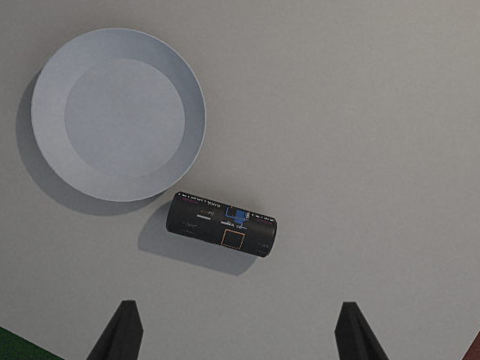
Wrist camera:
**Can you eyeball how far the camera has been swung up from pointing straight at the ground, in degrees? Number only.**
3

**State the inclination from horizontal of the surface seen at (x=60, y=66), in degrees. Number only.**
43

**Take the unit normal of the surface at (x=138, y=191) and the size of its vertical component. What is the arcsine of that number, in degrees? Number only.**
47

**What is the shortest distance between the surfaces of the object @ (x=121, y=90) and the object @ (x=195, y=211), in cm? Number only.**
1.0

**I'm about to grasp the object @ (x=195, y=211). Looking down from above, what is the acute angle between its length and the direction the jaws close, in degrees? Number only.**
15

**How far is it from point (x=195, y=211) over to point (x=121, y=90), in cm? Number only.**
18.7

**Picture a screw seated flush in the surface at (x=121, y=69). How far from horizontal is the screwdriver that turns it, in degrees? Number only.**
90

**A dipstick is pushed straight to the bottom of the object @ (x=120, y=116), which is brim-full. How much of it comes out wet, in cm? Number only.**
2.5

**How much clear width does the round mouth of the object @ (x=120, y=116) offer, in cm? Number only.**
20.7

